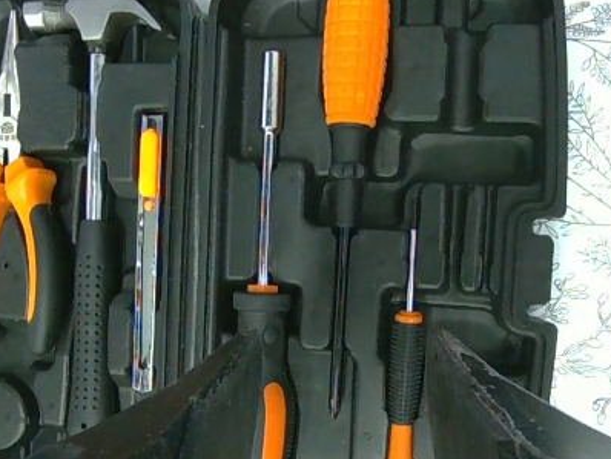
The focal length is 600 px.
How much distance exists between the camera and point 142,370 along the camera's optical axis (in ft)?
0.898

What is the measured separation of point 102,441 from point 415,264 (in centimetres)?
17.9

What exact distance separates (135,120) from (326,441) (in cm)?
16.5

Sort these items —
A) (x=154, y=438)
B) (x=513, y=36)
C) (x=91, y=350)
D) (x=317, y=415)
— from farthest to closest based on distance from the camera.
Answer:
(x=91, y=350) → (x=317, y=415) → (x=513, y=36) → (x=154, y=438)

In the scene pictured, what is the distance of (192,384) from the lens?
10.7cm

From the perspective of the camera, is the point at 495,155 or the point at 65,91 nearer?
the point at 495,155

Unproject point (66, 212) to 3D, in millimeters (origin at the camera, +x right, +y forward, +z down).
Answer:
(-115, 300, -8)

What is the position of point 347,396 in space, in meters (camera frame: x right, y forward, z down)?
(0.018, 0.254, 0.072)

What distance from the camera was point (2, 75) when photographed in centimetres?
30.2

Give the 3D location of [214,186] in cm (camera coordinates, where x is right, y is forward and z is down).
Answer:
(-3.9, 26.3, -1.8)

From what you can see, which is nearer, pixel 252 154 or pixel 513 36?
pixel 513 36

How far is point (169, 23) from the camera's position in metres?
0.276

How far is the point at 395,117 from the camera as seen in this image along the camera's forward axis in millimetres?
247

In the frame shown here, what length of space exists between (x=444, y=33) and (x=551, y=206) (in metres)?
0.082

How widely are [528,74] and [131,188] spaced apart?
177 mm

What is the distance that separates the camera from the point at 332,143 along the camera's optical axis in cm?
25.5

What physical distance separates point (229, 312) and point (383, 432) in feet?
0.276

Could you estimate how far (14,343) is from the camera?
30.9 cm

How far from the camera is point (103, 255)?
28.7 cm

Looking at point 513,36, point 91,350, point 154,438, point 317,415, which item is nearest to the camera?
point 154,438

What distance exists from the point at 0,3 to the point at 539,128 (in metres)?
0.261

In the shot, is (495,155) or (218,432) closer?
(218,432)

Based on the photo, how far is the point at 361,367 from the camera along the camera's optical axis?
9.77 inches
